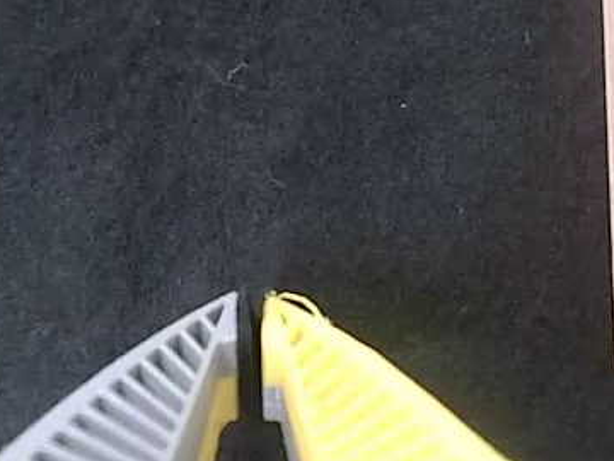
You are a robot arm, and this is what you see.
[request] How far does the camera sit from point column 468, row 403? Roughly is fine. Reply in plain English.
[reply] Looks like 140 millimetres.
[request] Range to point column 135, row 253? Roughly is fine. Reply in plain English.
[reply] It's roughly 143 millimetres from the lens.
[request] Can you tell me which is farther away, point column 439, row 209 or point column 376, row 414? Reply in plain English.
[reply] My answer is point column 439, row 209.
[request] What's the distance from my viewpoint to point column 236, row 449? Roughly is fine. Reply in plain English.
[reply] About 139 millimetres.
